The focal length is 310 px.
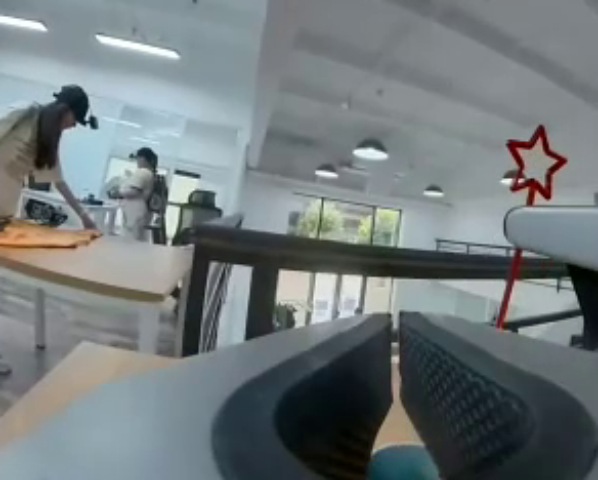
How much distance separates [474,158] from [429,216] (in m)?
2.039

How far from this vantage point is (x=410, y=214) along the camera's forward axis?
26.034 ft

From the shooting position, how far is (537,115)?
508.2 cm

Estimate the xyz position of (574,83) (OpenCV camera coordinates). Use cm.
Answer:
(481.8, -260.5, 353.9)

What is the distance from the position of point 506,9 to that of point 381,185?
5.385m

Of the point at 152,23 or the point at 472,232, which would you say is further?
the point at 472,232

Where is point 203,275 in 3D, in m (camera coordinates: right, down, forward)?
(-0.221, 0.086, 0.764)

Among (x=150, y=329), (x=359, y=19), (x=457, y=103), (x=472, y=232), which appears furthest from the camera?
(x=472, y=232)

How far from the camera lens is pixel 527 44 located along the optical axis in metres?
3.105

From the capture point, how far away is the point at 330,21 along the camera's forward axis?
389.1cm

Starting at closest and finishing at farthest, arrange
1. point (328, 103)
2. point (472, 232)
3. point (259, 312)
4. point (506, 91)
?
point (259, 312) < point (506, 91) < point (328, 103) < point (472, 232)

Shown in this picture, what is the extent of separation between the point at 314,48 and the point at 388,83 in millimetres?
1573

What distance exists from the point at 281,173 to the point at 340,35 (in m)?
4.382

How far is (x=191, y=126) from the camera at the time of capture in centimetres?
607.0

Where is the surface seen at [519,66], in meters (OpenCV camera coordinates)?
(3.519, -2.745, 3.617)

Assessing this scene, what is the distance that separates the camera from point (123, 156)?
568.8 cm

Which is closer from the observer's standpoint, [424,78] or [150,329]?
[150,329]

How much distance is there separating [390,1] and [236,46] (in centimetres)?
332.1

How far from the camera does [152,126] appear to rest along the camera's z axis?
5764 mm

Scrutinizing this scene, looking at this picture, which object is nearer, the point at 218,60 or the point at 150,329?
the point at 150,329

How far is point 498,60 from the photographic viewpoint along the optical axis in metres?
3.651

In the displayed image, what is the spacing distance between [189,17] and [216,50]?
1.051 meters

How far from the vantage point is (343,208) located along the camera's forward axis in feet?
26.012
